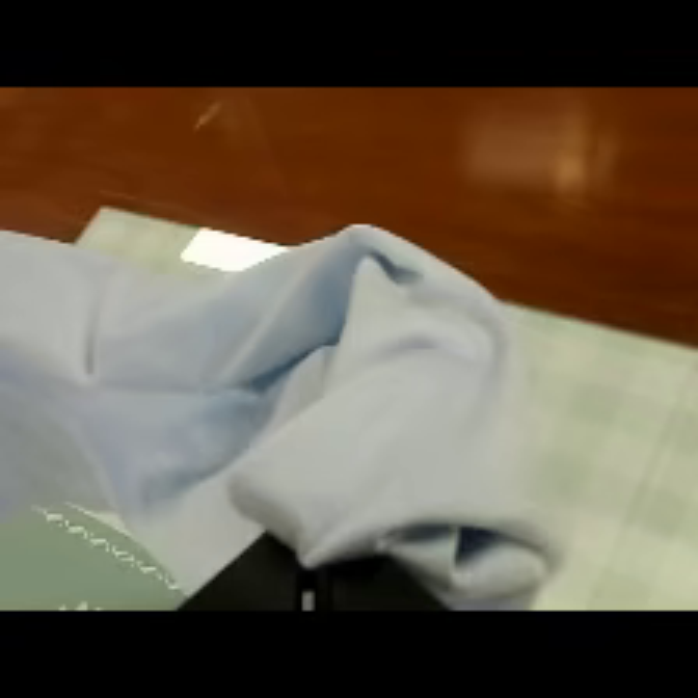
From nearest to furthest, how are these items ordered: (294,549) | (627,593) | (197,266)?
(294,549), (627,593), (197,266)

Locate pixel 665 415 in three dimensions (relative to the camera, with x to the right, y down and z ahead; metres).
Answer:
(0.301, 0.023, 0.596)

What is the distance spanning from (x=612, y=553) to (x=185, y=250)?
57.6 centimetres

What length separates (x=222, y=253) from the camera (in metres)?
0.843

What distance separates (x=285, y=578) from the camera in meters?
0.148

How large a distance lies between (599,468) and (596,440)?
0.025 m

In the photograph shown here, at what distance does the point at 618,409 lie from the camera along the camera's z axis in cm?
61.0

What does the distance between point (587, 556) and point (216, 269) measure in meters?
0.504

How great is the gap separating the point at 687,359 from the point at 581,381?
8.7 centimetres

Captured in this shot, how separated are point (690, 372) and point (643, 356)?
0.126ft

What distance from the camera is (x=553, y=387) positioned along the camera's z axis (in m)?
0.636

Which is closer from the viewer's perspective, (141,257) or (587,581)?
(587,581)

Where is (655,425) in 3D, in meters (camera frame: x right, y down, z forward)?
(0.293, 0.031, 0.595)

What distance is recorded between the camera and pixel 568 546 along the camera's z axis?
1.876ft

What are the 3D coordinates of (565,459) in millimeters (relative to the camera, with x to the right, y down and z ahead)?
(222, 61, 605)

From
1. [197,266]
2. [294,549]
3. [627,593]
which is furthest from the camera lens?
[197,266]

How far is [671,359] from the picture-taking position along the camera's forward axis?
0.617m

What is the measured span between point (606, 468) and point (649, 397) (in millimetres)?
75

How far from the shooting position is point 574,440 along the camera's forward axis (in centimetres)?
60.9

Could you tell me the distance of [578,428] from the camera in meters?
0.613

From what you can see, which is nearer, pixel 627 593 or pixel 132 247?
pixel 627 593

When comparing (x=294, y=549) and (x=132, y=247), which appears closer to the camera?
(x=294, y=549)

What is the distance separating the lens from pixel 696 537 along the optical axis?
547mm
